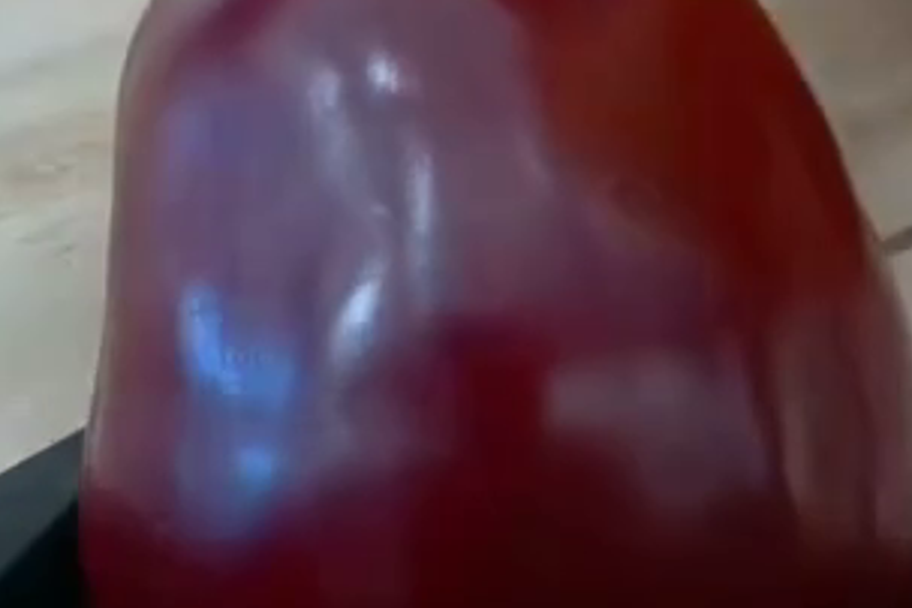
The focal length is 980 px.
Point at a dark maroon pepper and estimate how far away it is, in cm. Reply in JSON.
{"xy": [507, 353], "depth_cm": 6.3}
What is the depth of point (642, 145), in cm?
6.6
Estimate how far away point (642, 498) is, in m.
0.063
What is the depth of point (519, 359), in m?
0.063
